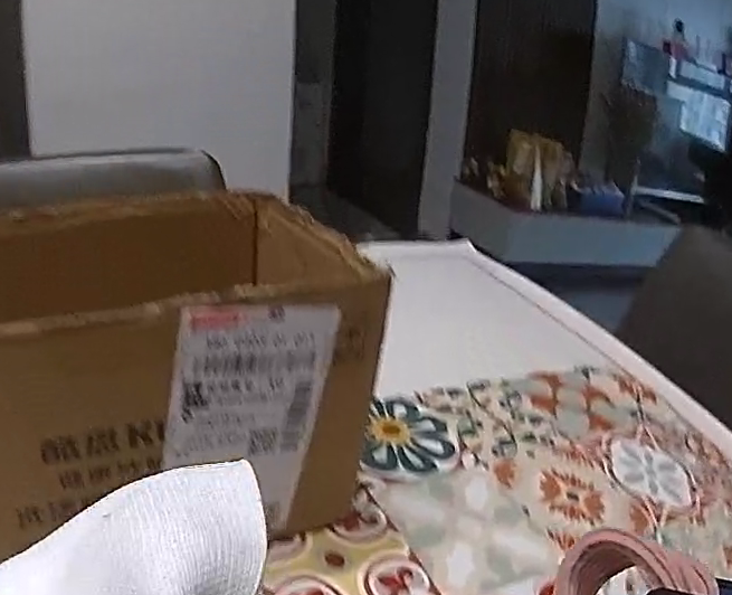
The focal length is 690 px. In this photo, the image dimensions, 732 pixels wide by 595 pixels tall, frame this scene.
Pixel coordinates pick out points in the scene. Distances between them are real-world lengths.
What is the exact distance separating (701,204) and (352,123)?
1.920 metres

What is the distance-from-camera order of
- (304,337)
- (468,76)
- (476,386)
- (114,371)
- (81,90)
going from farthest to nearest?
(468,76)
(81,90)
(476,386)
(304,337)
(114,371)

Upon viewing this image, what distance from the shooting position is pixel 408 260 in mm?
795

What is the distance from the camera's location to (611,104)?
9.254 feet

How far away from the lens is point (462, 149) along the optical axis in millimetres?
2773

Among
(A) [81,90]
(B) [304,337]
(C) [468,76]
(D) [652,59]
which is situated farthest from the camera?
(D) [652,59]

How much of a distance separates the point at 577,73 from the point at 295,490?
2.941m

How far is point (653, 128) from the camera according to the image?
2758mm

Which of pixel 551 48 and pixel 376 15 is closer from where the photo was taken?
pixel 551 48

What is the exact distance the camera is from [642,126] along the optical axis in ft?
9.031

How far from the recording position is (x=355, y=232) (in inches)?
127.38

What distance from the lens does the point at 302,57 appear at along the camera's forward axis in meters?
3.630

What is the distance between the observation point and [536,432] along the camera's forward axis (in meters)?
0.501

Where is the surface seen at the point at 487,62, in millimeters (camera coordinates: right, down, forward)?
(532, -953, 2655)

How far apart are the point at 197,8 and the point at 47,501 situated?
1.326 meters

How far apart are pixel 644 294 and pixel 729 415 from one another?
0.171 metres

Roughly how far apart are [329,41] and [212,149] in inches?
94.89

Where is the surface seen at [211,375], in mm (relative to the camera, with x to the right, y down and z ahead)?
(-64, 32, 281)

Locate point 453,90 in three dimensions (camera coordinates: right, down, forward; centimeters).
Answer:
(39.7, -86.3, 277.7)

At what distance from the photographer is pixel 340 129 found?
12.164 ft

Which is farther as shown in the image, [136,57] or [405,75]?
[405,75]

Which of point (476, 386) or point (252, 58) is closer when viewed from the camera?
point (476, 386)

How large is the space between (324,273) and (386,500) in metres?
0.141
